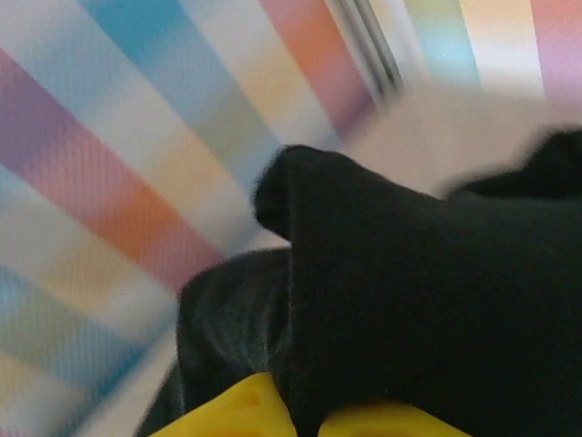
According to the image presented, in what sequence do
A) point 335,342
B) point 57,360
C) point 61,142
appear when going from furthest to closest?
point 57,360 → point 61,142 → point 335,342

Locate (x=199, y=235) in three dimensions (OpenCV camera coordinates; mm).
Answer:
(-128, 25, 667)

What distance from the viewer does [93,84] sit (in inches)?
20.47

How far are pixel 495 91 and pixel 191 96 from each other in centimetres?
37.5

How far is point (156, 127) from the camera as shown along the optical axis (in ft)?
1.90

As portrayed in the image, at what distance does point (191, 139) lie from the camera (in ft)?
2.00

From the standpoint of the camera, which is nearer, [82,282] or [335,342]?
[335,342]

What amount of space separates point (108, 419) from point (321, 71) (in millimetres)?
547

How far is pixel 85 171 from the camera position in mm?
547

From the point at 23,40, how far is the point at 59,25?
0.04 metres

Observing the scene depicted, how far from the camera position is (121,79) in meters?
0.54

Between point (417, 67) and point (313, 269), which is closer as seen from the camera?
point (313, 269)

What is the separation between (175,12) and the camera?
545 mm

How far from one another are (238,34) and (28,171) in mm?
296

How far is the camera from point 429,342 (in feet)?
0.26

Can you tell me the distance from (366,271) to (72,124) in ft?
1.71

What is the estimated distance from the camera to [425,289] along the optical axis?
8.0cm

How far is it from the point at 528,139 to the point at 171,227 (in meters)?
0.45

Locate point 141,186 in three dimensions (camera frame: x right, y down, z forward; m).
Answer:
(-0.187, -0.040, 0.592)

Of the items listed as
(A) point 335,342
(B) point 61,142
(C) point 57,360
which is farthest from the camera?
(C) point 57,360

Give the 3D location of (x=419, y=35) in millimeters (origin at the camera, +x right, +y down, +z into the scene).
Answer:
(176, -250, 644)

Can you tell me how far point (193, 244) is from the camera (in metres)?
0.67

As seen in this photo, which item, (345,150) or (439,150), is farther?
(345,150)
